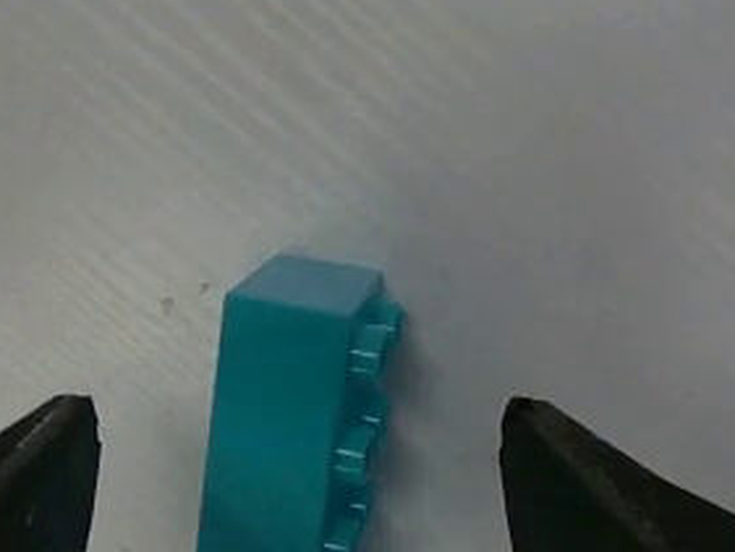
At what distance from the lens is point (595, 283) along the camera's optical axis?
172 millimetres

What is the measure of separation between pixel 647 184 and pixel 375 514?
7.4cm

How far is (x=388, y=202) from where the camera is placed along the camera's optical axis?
0.573ft

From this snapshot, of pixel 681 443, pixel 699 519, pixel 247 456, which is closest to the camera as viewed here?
pixel 699 519

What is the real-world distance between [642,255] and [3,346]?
0.117 m

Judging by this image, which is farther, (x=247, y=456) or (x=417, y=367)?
(x=417, y=367)

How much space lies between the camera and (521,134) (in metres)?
0.169

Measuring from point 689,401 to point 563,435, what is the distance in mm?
56

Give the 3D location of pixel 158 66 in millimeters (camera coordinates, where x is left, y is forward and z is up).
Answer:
(36, 176, 36)

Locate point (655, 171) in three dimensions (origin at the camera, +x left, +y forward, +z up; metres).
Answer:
(-0.045, 0.167, 0.017)

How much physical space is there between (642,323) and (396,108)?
0.053m

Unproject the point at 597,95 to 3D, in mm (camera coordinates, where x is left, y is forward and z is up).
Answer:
(-36, 166, 29)

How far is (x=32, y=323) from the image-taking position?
0.190m

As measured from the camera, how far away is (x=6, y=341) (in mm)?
191

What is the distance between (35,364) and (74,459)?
56 millimetres

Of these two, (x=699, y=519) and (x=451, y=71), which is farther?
(x=451, y=71)

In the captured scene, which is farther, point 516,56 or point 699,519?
point 516,56

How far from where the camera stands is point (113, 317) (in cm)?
18.7

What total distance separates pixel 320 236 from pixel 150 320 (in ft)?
0.117

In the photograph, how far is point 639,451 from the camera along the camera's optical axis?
0.177 m

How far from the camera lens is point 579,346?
17.5cm

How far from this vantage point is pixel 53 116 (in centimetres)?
18.0

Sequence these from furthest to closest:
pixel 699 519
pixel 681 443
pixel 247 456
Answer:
1. pixel 681 443
2. pixel 247 456
3. pixel 699 519
